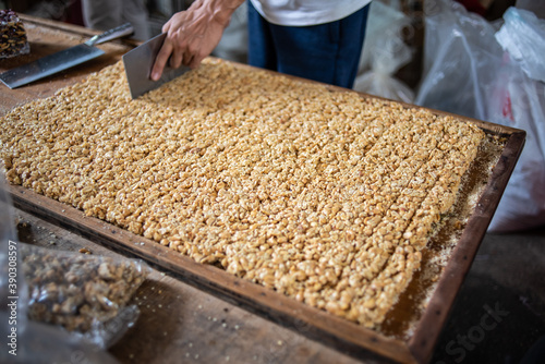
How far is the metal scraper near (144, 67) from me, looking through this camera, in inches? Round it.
41 inches.

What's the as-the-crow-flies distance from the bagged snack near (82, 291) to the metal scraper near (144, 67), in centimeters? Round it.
I'd say 48 centimeters.

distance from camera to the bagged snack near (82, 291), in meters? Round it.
I'd estimate 0.72 meters.

